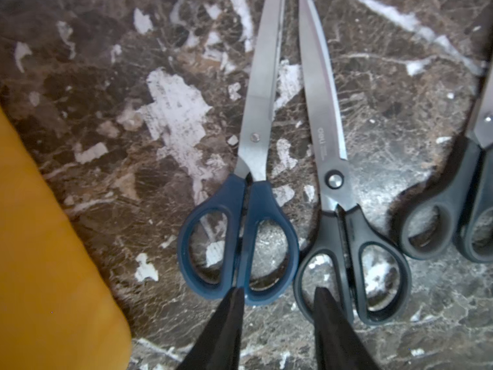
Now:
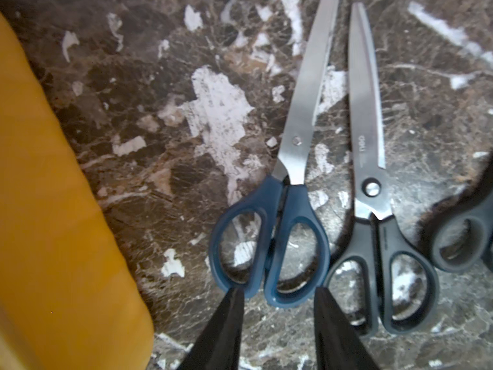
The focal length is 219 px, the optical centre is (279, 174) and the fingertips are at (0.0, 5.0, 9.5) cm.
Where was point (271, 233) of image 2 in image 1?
[238, 231]
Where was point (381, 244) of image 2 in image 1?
[348, 235]
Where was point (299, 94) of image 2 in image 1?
[253, 90]
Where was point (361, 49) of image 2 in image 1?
[312, 40]
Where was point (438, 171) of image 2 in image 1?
[402, 159]
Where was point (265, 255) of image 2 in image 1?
[233, 254]
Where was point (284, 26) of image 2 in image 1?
[234, 23]
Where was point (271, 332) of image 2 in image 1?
[250, 331]
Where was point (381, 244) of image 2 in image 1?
[349, 236]
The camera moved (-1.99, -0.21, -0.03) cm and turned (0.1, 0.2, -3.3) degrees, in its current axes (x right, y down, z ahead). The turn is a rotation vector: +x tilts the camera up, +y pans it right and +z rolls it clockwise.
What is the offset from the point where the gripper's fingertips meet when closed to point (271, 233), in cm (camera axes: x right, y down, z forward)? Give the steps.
Match in image 1: (238, 231)
Lens distortion: small
With the camera's turn undone = (238, 231) rotated by (-0.1, -0.2, 3.3) degrees = (234, 229)
Shift in x = 234 − 271 = -37 px
Pixels from centre = 234 − 279 = -45 px
Depth = (focal length × move right − pixels from centre × move ahead) ÷ shift = (219 × (-1.99) − (-45) × (-0.03)) ÷ (-37) = (-435.81 − 1.35) ÷ (-37) = -437.16 ÷ (-37) = 11.8 cm
Right of the camera ≈ -0.4 cm
Down from the camera ≈ 3.0 cm
From the fingertips = (right, down, depth) − fingertips = (-0.4, 3.0, 11.8) − (0.0, 5.0, 9.5) = (-0.4, -2.0, 2.3) cm
Would the fingertips close on that exact spot? no
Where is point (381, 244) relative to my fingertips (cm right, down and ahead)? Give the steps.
Match in image 1: (348, 235)
Lens distortion: small
With the camera's turn undone = (348, 235) rotated by (-0.1, -0.2, 3.3) degrees = (344, 239)
Shift in x = 344 − 381 = -37 px
Pixels from centre = 344 − 279 = 65 px
Depth = (focal length × move right − pixels from centre × move ahead) ÷ shift = (219 × (-1.99) − 65 × (-0.03)) ÷ (-37) = (-435.81 − (-1.95)) ÷ (-37) = -433.86 ÷ (-37) = 11.7 cm
Right of the camera ≈ 5.5 cm
Down from the camera ≈ 3.5 cm
From the fingertips = (right, down, depth) − fingertips = (5.5, 3.5, 11.7) − (0.0, 5.0, 9.5) = (5.5, -1.5, 2.2) cm
Would the fingertips close on that exact spot? no
